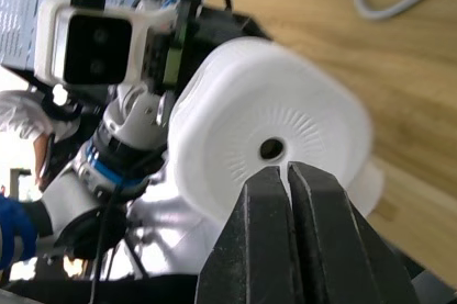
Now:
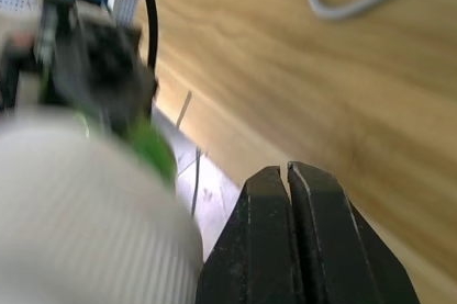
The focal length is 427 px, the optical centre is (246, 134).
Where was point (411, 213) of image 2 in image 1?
[455, 169]
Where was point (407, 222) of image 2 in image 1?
[451, 177]
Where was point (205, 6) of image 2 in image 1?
[262, 22]
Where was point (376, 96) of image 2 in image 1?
[419, 77]
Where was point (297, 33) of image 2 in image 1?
[347, 35]
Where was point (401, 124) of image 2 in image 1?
[442, 97]
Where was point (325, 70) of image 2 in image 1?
[374, 63]
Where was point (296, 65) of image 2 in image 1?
[347, 62]
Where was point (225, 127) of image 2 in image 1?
hidden
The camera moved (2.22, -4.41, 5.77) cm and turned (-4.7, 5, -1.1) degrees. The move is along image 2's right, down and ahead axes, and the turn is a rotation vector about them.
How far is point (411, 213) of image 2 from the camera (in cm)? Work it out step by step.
In image 1: (455, 169)
Lens distortion: small
Corrected for the turn = (455, 169) rotated by (4.7, -5, 1.1) degrees = (410, 137)
Shift in y = 137 − 213 = -76 px
Pixels from centre = 137 − 134 = 3 px
Depth = (focal length × move down − pixels from centre × move ahead) / shift = (427 × (-4.41) − 3 × 5.77) / (-76) = (-1883.07 − 17.31) / (-76) = -1900.38 / (-76) = 25.0 cm
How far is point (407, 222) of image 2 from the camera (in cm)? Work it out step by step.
In image 1: (451, 177)
Lens distortion: small
Corrected for the turn = (451, 177) rotated by (4.7, -5, 1.1) degrees = (405, 144)
Shift in y = 144 − 222 = -78 px
Pixels from centre = 144 − 134 = 10 px
Depth = (focal length × move down − pixels from centre × move ahead) / shift = (427 × (-4.41) − 10 × 5.77) / (-78) = (-1883.07 − 57.7) / (-78) = -1940.77 / (-78) = 24.9 cm
